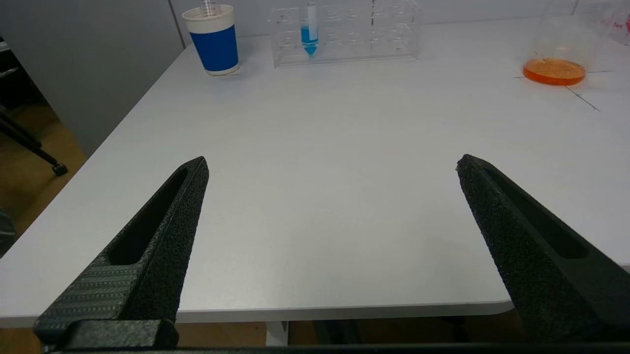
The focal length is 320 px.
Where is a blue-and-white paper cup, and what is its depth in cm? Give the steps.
Location: (210, 28)
Edges: (194, 43), (235, 38)
Apparent size = √((235 - 194)² + (43 - 38)²) = 41 px
Real size ≈ 6.2 cm
Distance from the camera = focal length × real size / apparent size = 320 × 6.2 / 41 = 48.4 cm
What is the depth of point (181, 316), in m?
0.23
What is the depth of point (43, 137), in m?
1.90
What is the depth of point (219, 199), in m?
0.30
